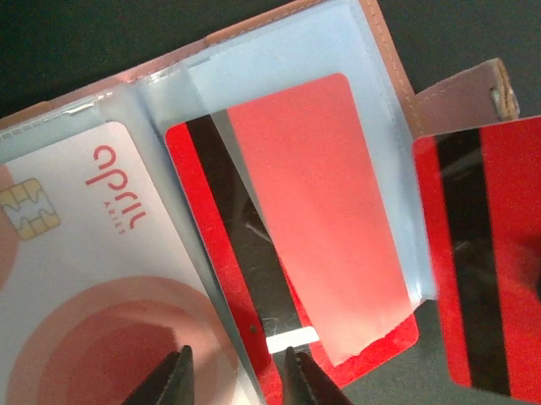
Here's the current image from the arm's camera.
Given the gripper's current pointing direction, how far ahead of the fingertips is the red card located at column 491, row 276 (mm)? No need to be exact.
20
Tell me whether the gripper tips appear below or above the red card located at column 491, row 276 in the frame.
Below
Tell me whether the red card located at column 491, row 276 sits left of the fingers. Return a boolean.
False
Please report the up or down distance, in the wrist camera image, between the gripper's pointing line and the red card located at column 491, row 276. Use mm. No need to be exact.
16 up
